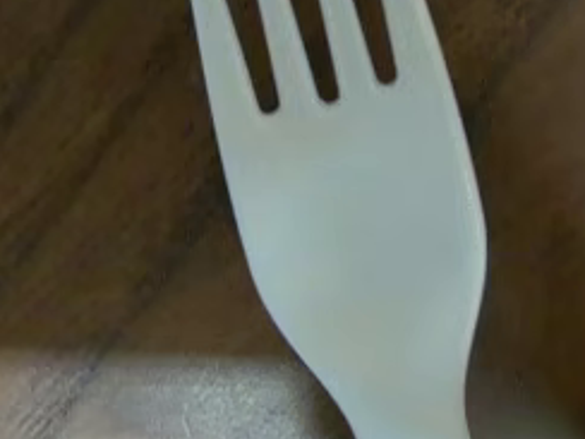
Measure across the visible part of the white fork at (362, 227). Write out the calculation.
Physical size ~ 2.7 cm
Opposite edges: (247, 258), (481, 197)
Size in pixels = sqrt((481 - 247)**2 + (258 - 197)**2) = 242 px
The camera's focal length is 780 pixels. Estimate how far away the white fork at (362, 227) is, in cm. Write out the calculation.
Distance from the camera = focal length * physical size / size in pixels = 780 * 2.7 / 242 = 8.7 cm
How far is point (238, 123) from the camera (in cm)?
8.5
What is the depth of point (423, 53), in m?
0.083
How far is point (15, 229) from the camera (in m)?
0.090
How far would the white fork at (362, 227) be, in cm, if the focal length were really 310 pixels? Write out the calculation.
Distance from the camera = focal length * physical size / size in pixels = 310 * 2.7 / 242 = 3.5 cm
